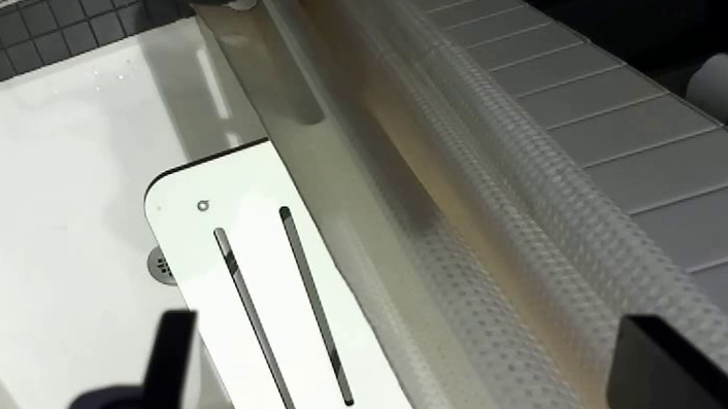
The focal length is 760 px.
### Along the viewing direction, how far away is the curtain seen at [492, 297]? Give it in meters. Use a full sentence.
The camera is separated from the curtain seen at [492, 297] by 0.495 meters.

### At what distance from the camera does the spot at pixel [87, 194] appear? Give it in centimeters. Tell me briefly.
The spot at pixel [87, 194] sits 154.7 centimeters from the camera.

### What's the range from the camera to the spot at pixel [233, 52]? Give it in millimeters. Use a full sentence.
The camera is separated from the spot at pixel [233, 52] by 1119 millimeters.

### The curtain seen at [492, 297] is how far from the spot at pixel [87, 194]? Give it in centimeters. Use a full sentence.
The real-world distance between the spot at pixel [87, 194] and the curtain seen at [492, 297] is approximately 124.8 centimeters.

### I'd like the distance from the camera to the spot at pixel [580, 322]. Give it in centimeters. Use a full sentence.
The estimated depth of the spot at pixel [580, 322] from the camera is 48.5 centimeters.

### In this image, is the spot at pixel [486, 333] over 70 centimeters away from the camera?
no

